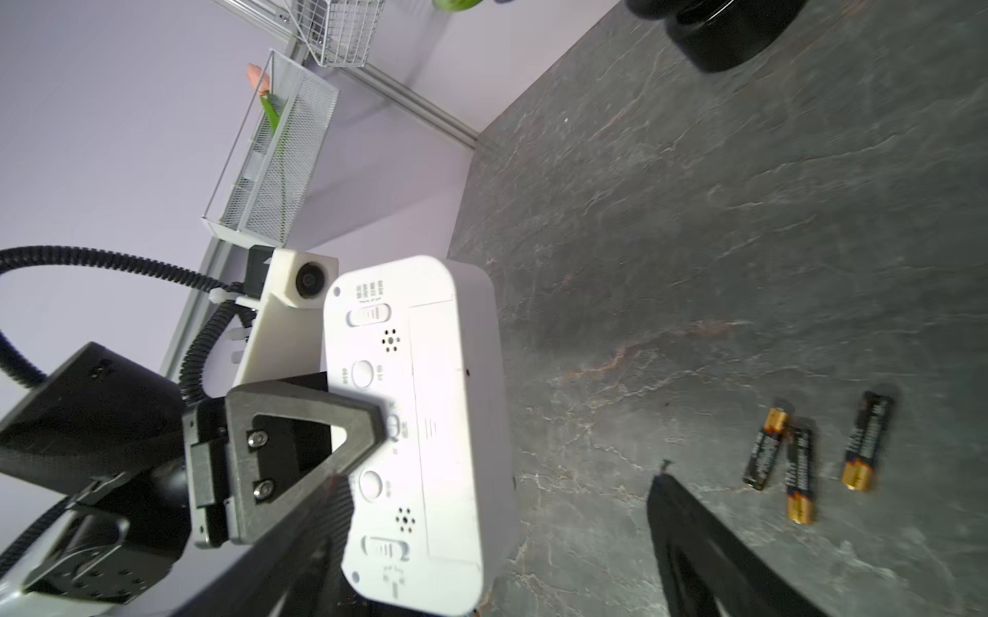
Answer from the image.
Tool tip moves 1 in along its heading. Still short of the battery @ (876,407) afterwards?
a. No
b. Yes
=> b.
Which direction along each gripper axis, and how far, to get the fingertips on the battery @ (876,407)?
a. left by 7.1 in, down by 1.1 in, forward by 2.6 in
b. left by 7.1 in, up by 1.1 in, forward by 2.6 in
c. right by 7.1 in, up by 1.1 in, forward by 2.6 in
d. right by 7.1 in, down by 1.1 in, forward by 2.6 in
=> d.
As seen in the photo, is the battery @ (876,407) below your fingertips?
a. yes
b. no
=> b.
